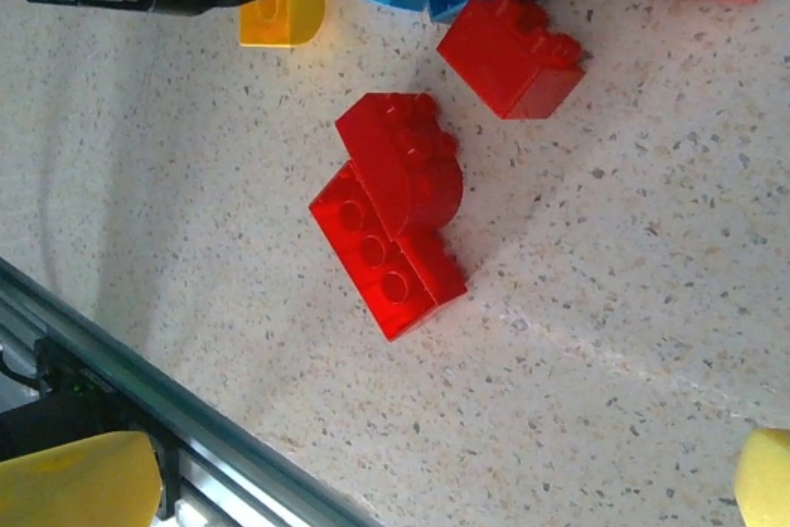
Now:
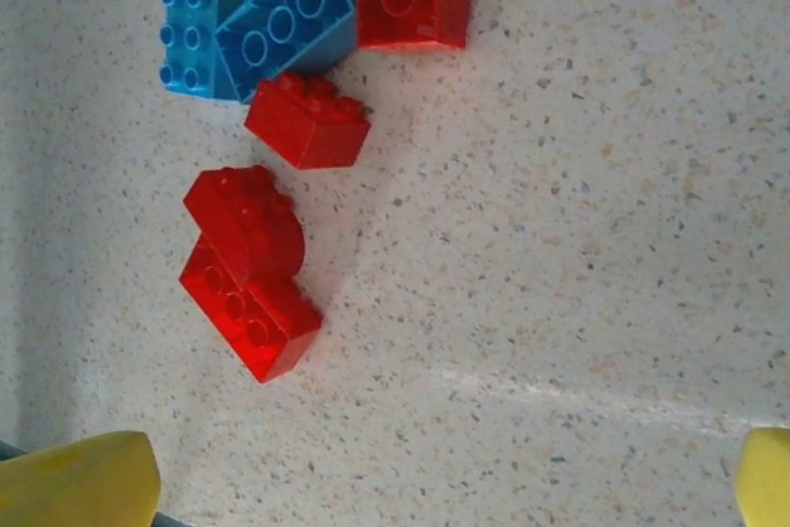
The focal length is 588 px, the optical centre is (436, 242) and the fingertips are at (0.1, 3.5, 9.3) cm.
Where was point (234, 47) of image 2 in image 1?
out of view
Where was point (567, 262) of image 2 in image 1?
out of view
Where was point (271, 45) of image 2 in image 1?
out of view
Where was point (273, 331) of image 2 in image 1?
[414, 289]
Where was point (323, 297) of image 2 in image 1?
[473, 258]
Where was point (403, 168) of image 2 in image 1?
[616, 135]
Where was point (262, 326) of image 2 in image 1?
[402, 280]
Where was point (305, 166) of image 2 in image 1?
[509, 116]
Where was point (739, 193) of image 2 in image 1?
out of view
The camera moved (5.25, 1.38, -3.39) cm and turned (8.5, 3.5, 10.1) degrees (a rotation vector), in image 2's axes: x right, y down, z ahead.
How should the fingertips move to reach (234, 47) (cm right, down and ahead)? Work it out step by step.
Same point in image 1: out of view, so can't triangulate
Depth by eye ~ 22.8 cm
Right of the camera = (x - centre x) * depth / focal length = (234 - 436) * 22.8 / 588 = -7.8 cm
Down from the camera = (y - centre y) * depth / focal length = (47 - 242) * 22.8 / 588 = -7.6 cm
From the fingertips = (right, down, depth) - fingertips = (-7.8, -7.6, 22.8) - (0.1, 3.5, 9.3) = (-7.9, -11.1, 13.5) cm
Is that point where the fingertips would close? no
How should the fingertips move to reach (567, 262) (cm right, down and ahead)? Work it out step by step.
Same point in image 1: out of view, so can't triangulate
Depth by eye ~ 19.5 cm
Right of the camera = (x - centre x) * depth / focal length = (567 - 436) * 19.5 / 588 = 4.3 cm
Down from the camera = (y - centre y) * depth / focal length = (262 - 242) * 19.5 / 588 = 0.7 cm
From the fingertips = (right, down, depth) - fingertips = (4.3, 0.7, 19.5) - (0.1, 3.5, 9.3) = (4.2, -2.8, 10.2) cm
Is that point where the fingertips would close? no
